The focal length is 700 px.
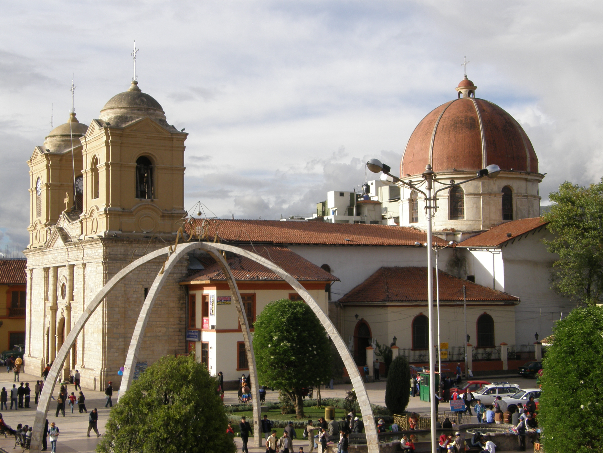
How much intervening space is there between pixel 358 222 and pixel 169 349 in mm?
40325

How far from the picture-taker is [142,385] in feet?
49.7

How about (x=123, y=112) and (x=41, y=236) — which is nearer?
(x=123, y=112)

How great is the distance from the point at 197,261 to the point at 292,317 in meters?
11.7

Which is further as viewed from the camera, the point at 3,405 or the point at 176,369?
the point at 3,405

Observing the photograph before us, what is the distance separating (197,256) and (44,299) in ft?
35.8

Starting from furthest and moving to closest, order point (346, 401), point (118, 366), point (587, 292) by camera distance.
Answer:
1. point (587, 292)
2. point (118, 366)
3. point (346, 401)

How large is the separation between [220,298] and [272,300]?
2.87 metres

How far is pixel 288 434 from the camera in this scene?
21.2 metres

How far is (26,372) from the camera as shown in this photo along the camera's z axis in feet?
143

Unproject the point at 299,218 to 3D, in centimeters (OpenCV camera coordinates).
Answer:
(-20, -75, 6819)

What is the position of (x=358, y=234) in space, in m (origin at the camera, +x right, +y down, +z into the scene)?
(3.64, 0.52, 44.81)

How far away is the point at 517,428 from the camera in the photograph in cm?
2316

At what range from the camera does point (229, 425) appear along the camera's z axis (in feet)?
57.3

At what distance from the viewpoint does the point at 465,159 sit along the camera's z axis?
46.7 m

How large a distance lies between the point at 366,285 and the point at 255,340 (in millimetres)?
15193

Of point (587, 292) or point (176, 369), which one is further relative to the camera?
point (587, 292)

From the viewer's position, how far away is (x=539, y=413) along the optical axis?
17281 millimetres

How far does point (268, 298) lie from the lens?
119 ft

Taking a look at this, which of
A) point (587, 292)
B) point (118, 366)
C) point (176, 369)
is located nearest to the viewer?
point (176, 369)

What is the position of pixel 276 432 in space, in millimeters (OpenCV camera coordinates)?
(-882, 7368, 25109)

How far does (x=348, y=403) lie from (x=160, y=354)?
11629 millimetres

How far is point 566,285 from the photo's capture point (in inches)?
1620
